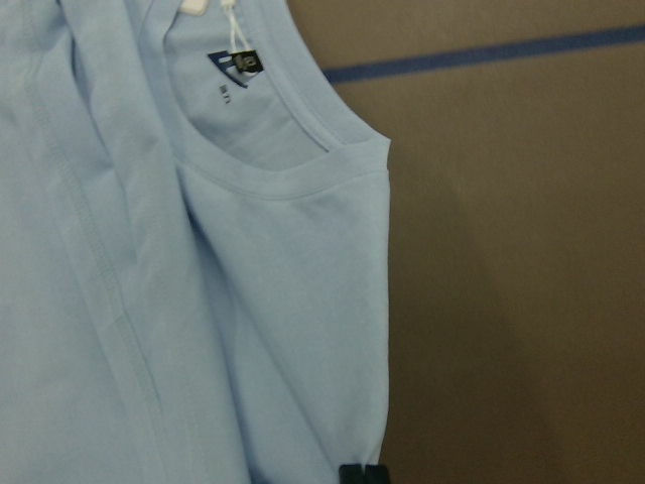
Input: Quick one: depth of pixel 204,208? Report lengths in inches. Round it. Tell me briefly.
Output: Its depth is about 9 inches.
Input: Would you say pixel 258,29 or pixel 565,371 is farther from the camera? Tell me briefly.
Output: Pixel 258,29 is deeper.
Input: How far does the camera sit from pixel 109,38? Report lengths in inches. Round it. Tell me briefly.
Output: Maybe 10 inches.
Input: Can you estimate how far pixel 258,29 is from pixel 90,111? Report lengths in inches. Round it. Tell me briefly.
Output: 4 inches
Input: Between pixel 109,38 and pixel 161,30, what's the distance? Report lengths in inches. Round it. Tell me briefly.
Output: Around 1 inch.
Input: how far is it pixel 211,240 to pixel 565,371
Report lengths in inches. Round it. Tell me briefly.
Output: Approximately 7 inches.
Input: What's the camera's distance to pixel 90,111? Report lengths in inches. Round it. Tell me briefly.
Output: Around 10 inches.
